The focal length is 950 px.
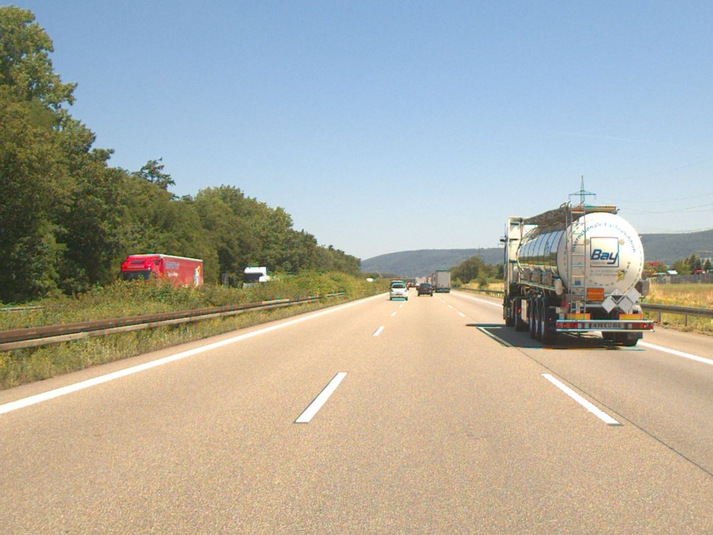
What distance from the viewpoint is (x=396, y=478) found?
298 inches

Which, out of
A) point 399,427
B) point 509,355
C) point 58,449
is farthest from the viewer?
point 509,355

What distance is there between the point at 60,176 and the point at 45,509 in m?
72.4

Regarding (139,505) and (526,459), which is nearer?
(139,505)

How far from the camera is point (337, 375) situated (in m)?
16.0

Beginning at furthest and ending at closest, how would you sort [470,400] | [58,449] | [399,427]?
[470,400] → [399,427] → [58,449]

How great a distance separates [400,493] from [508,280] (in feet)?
91.9

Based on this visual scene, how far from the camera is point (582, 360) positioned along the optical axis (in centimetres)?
1910

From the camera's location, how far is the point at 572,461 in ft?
26.7

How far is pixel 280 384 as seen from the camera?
48.3 feet

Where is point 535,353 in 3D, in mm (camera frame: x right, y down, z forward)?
(4099, 1865, 21531)

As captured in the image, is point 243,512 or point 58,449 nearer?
point 243,512

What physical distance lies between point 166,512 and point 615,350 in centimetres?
1708

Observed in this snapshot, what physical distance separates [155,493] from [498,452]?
10.3ft

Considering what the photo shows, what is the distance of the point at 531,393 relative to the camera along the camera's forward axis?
13.4 meters

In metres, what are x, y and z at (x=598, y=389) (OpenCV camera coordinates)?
(3.57, 1.72, 13.79)

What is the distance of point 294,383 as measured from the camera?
14789 millimetres

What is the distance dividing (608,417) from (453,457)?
3.17 metres

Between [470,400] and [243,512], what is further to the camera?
[470,400]

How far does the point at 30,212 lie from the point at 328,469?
2760 inches

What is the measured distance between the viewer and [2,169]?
238 feet

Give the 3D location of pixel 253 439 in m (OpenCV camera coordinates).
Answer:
(-1.01, 1.62, 9.53)

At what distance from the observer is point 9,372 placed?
594 inches
